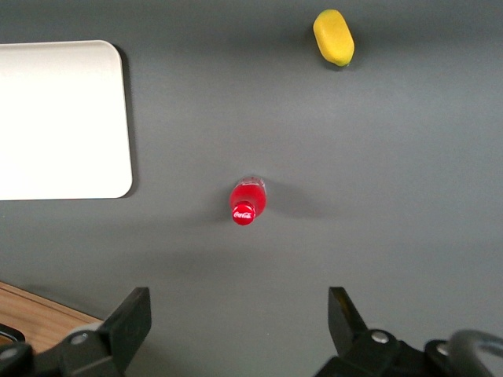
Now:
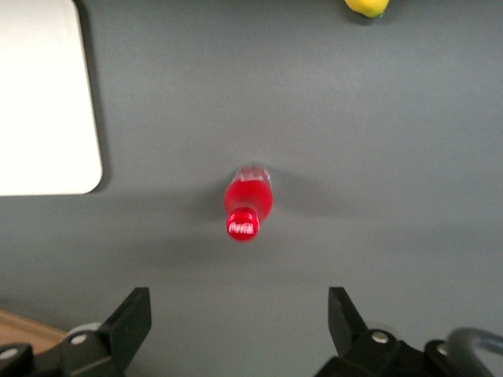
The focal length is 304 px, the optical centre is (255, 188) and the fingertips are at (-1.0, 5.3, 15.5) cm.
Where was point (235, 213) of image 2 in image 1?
[238, 205]
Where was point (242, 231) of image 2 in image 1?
[243, 217]
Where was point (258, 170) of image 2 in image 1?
[255, 179]
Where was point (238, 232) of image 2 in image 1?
[240, 217]
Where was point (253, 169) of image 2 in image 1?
[252, 178]
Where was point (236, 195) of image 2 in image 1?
[238, 194]
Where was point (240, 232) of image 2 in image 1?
[242, 217]
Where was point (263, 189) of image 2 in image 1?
[259, 191]
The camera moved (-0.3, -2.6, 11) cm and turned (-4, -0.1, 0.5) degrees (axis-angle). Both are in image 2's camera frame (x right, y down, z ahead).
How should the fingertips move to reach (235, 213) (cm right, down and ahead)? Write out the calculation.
Same point in image 1: (238, 205)
Lens distortion: small
Without the rotation = (238, 205) rotated by (4, 0.1, -0.5) degrees = (239, 184)
Disparity in y = 184 - 213 = -29 px
Pixels from centre = 184 - 188 = -4 px
Depth = (focal length * move down - pixels from centre * move ahead) / disparity = (304 * (-2.6) - (-4) * 11) / (-29) = (-790.4 - (-44)) / (-29) = -746.4 / (-29) = 25.7 cm
Right of the camera = (x - centre x) * depth / focal length = (235 - 255) * 25.7 / 304 = -1.7 cm
Down from the camera = (y - centre y) * depth / focal length = (213 - 188) * 25.7 / 304 = 2.1 cm
Offset = (right, down, depth) - fingertips = (-1.7, 2.1, 25.7) - (-1.0, 5.3, 15.5) = (-0.7, -3.2, 10.2) cm
Between the fingers? no
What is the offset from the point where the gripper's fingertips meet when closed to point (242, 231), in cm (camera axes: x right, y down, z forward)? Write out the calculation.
Same point in image 1: (243, 217)
Lens distortion: small
Without the rotation = (243, 217) rotated by (4, 0.1, -0.5) degrees = (244, 196)
Disparity in y = 196 - 231 = -35 px
Pixels from centre = 196 - 188 = 8 px
Depth = (focal length * move down - pixels from centre * move ahead) / disparity = (304 * (-2.6) - 8 * 11) / (-35) = (-790.4 - 88) / (-35) = -878.4 / (-35) = 25.1 cm
Right of the camera = (x - centre x) * depth / focal length = (242 - 255) * 25.1 / 304 = -1.1 cm
Down from the camera = (y - centre y) * depth / focal length = (231 - 188) * 25.1 / 304 = 3.6 cm
Offset = (right, down, depth) - fingertips = (-1.1, 3.6, 25.1) - (-1.0, 5.3, 15.5) = (-0.1, -1.7, 9.6) cm
Between the fingers? no
